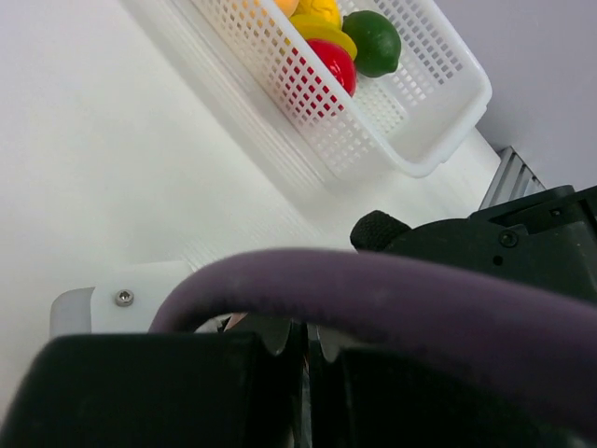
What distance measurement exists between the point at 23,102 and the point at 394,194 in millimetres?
372

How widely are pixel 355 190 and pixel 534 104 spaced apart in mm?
402

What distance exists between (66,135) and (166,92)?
0.096 meters

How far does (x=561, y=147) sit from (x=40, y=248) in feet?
2.415

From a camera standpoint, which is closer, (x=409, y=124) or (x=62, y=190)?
(x=62, y=190)

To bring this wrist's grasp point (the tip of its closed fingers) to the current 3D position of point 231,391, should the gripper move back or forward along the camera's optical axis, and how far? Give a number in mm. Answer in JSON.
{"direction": "back", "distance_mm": 118}

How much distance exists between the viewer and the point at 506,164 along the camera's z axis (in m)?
0.629

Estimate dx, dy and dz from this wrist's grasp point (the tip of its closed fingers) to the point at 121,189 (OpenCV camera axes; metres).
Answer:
(-0.145, -0.047, 0.137)

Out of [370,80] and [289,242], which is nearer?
[289,242]

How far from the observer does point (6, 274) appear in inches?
9.16

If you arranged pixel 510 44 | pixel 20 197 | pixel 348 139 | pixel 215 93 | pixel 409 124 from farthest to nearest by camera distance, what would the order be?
pixel 510 44
pixel 409 124
pixel 215 93
pixel 348 139
pixel 20 197

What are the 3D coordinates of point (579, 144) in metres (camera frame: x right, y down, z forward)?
(0.458, -0.133, 0.596)

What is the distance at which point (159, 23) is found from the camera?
358mm

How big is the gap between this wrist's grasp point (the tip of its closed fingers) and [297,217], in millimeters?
216

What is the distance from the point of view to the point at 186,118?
1.107 ft

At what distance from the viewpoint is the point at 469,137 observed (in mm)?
594

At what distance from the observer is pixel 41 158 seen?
0.870 feet

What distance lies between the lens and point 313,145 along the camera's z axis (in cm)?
38.9

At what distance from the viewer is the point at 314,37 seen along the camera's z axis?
1.271 ft

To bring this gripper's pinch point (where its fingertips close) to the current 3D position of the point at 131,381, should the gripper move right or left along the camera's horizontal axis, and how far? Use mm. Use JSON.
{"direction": "left", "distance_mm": 16}

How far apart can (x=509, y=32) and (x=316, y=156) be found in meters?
0.405

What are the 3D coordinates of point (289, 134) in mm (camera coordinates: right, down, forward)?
(-15, -97, 393)

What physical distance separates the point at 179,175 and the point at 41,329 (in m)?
0.150

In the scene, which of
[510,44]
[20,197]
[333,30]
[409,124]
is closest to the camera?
[20,197]

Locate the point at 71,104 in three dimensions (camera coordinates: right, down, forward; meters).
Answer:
(-0.186, -0.097, 0.289)

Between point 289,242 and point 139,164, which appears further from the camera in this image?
point 289,242

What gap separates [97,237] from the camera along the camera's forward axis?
267 mm
